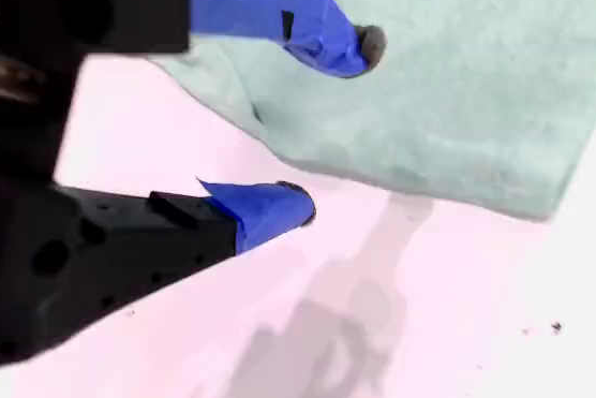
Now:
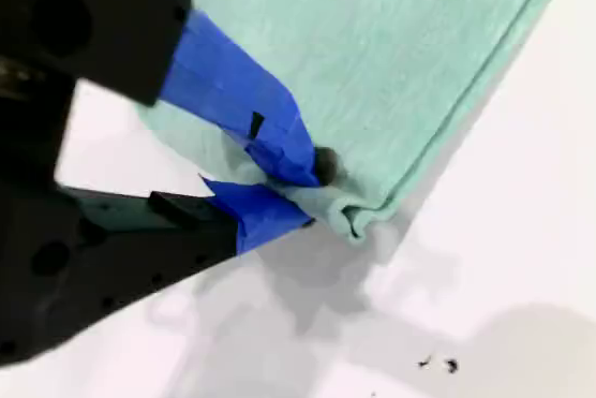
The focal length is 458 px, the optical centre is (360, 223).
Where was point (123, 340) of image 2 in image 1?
[225, 373]
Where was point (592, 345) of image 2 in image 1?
out of view
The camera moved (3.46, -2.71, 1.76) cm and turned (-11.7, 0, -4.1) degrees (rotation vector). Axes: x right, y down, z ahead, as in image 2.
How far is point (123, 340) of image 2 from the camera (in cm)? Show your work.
In image 1: (225, 373)
Lens distortion: too large to triangulate
Depth ≈ 18.7 cm
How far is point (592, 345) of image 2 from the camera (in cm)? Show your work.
In image 1: out of view, so can't triangulate
Depth ≈ 10.6 cm
